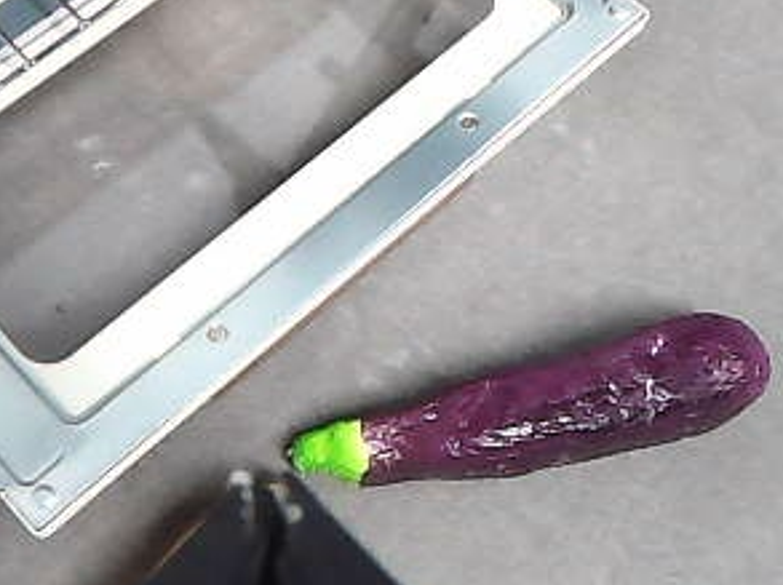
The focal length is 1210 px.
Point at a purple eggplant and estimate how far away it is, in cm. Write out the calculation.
Position in the image: (672, 380)
Edges: (344, 480), (765, 351)
Span in pixels = √((765 - 344)² + (480 - 351)²) = 440 px
Real span ≈ 15.0 cm
Depth = focal length · real span / span in pixels = 1210 · 15.0 / 440 = 41.2 cm
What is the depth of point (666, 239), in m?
0.466
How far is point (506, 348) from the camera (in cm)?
44.5
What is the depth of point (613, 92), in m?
0.492
